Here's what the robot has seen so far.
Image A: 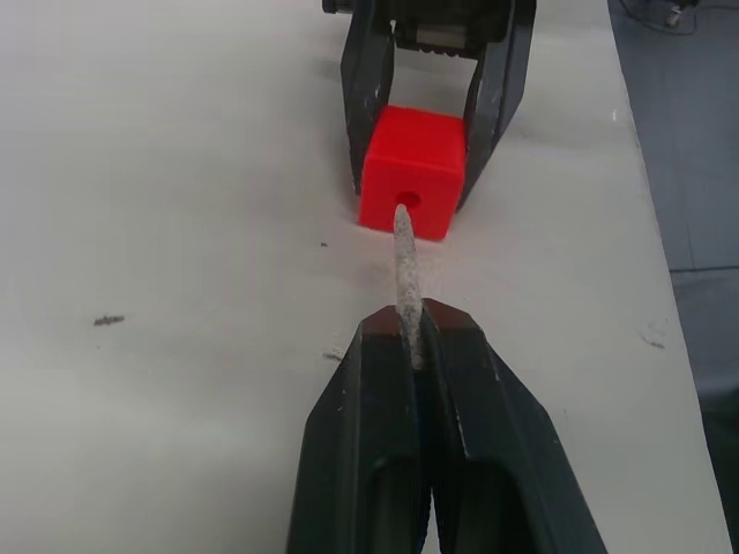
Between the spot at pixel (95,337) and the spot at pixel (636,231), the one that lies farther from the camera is the spot at pixel (636,231).
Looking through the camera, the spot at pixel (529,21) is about 151 mm away.
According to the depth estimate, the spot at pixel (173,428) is 116 mm from the camera.
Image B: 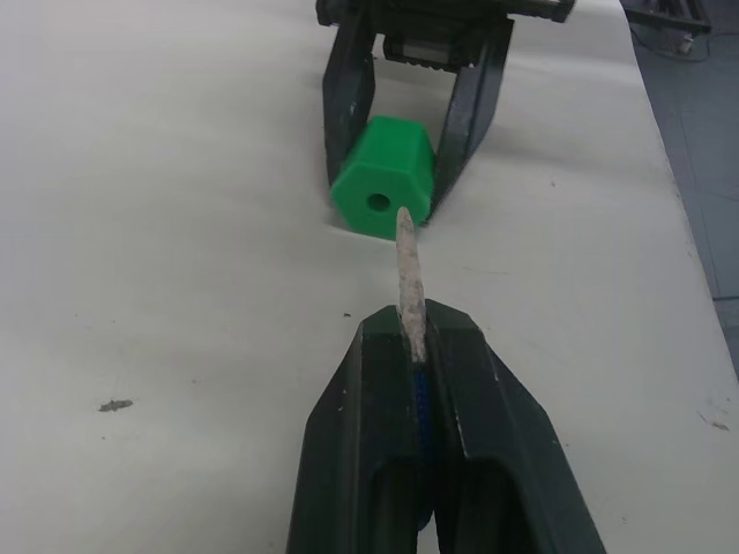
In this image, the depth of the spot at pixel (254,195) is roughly 168 mm.
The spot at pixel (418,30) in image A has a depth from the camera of 166 mm.
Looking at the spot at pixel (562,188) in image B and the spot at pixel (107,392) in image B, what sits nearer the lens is the spot at pixel (107,392) in image B.
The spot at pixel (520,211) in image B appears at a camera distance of 173 mm.
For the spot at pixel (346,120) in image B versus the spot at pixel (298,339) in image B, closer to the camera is the spot at pixel (298,339) in image B.
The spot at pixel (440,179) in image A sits 138 mm from the camera.
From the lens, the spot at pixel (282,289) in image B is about 144 mm away.
